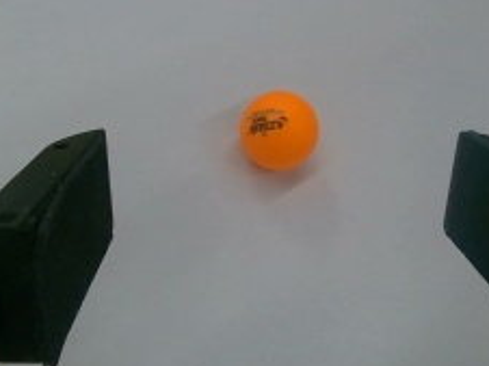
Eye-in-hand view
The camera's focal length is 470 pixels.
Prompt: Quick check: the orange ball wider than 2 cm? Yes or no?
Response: yes

